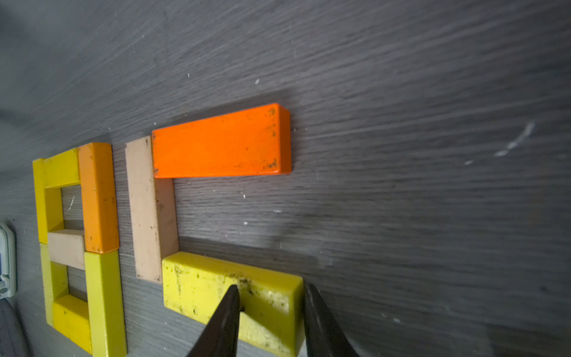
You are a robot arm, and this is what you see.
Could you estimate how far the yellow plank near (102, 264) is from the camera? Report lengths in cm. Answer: 17.0
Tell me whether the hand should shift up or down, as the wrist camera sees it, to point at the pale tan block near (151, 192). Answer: up
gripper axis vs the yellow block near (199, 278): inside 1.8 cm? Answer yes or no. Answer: no
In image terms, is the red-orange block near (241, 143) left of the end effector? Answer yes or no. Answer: yes
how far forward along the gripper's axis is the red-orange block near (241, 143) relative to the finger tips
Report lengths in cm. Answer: 3.0
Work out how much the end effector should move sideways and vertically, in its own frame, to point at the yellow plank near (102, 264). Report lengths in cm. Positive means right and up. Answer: -15.0, -4.8
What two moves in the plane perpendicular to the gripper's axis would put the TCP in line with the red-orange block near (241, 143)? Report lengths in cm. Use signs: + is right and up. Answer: -1.8, 6.0
